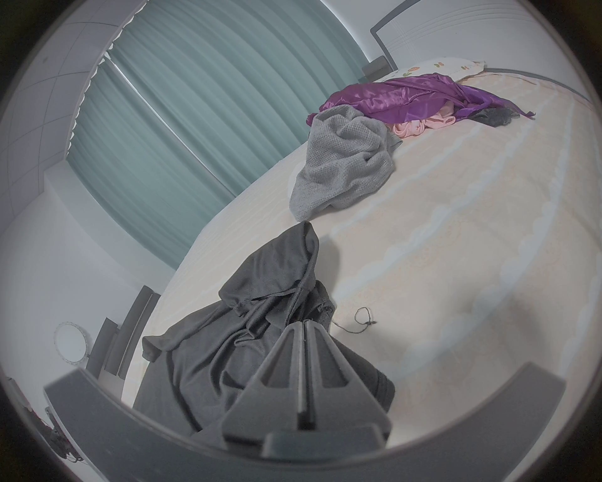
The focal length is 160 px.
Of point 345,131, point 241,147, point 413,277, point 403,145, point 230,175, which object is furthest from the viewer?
point 230,175

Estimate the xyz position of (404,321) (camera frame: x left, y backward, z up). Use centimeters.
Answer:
(-7.2, -9.3, -5.5)

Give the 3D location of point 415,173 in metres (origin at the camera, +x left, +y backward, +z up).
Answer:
(-0.150, -0.176, 0.089)

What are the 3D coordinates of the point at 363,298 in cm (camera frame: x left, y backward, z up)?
(-5.1, -12.5, -4.7)

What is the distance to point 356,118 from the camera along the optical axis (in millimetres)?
182

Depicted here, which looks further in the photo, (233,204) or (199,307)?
(233,204)

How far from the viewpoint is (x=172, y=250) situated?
1863mm

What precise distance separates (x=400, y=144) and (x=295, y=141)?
4.016ft

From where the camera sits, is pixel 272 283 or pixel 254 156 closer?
pixel 272 283

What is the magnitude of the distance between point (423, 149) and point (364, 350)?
0.283m

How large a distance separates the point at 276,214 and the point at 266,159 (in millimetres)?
1183

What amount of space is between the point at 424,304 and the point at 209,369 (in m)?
0.232

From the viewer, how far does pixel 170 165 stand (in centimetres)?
120.8

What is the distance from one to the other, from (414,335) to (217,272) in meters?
0.395

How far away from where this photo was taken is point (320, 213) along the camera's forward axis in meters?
0.245

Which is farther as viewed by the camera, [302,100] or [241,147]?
[241,147]

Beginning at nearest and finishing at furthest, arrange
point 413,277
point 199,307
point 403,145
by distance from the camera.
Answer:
point 413,277
point 403,145
point 199,307

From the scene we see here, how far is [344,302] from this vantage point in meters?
0.132

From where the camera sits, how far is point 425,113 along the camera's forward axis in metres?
0.209

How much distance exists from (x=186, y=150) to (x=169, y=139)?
20.9 cm

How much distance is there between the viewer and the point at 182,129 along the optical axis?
1044mm

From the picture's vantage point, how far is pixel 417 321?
0.088 meters

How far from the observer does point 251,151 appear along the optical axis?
126.0 cm
